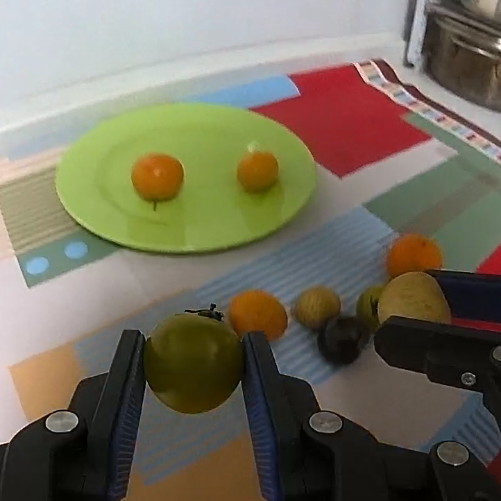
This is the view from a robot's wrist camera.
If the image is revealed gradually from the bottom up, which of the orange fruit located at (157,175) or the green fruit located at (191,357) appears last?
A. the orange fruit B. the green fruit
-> A. the orange fruit
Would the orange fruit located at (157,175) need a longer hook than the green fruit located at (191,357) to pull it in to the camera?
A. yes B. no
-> A. yes
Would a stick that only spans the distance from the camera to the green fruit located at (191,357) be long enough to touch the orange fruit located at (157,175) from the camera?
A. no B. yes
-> A. no
